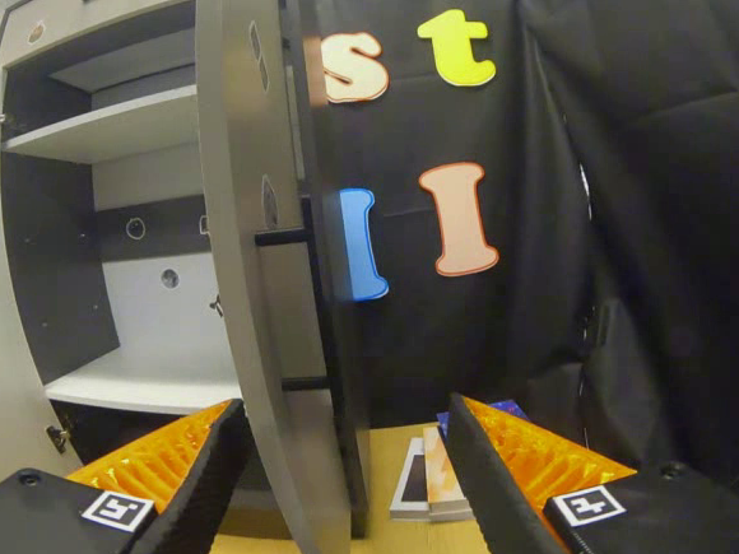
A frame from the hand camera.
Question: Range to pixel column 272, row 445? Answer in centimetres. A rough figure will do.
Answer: about 20 cm

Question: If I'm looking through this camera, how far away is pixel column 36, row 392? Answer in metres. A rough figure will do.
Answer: about 0.52 m

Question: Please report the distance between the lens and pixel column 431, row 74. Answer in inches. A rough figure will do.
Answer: about 37 in

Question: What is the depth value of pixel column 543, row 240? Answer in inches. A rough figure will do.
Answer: about 39 in

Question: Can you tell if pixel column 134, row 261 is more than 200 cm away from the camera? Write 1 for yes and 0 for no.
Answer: 0

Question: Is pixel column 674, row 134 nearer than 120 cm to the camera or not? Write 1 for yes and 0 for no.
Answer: 1

